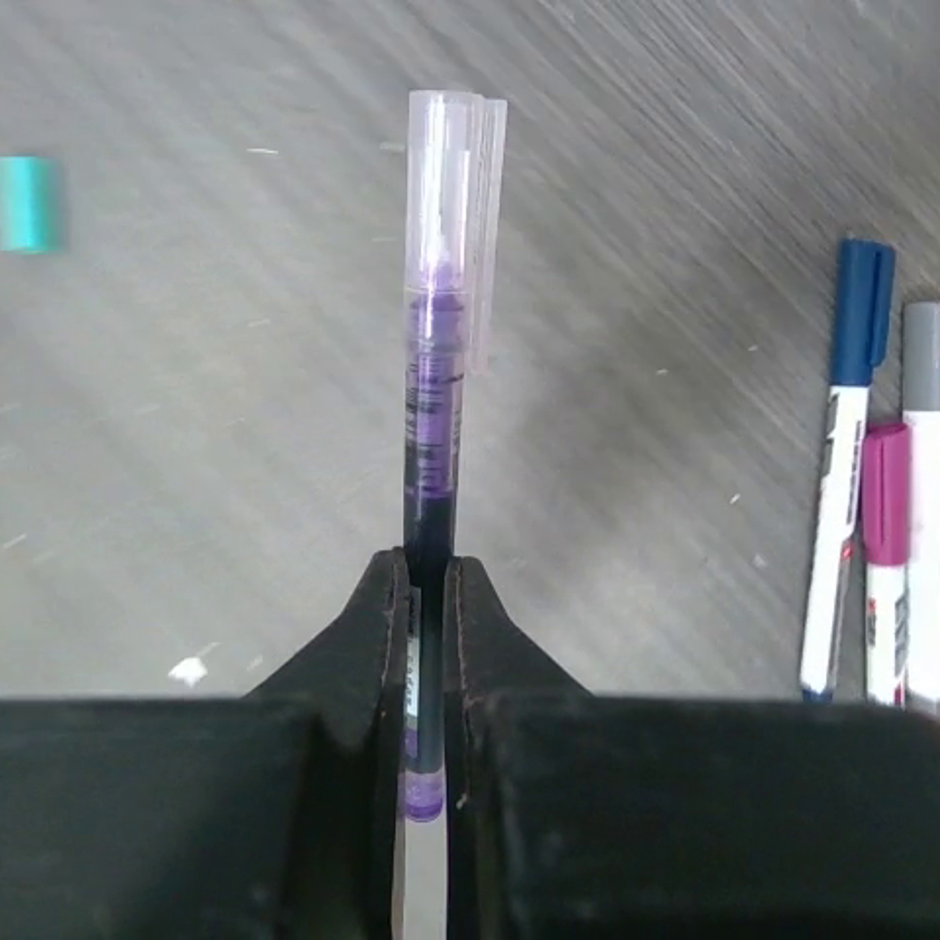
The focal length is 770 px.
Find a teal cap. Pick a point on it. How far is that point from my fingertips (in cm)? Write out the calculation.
Where the fingertips would meet: pixel (428, 571), depth ≈ 14.9 cm
Teal cap: pixel (26, 181), depth ≈ 25.6 cm
Ahead = object depth - fingertip depth = 25.6 - 14.9 = 10.7 cm
Right of the fingertips ≈ -13.7 cm
Down from the fingertips ≈ -11.8 cm
Total distance = √(ahead² + right² + down²) = √(10.7² + (-13.7)² + (-11.8)²) = 21.0 cm
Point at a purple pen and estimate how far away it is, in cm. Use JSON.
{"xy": [888, 445], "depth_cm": 21.9}
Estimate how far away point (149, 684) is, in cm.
29.2
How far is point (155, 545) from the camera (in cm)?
28.1
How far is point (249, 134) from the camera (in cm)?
24.9
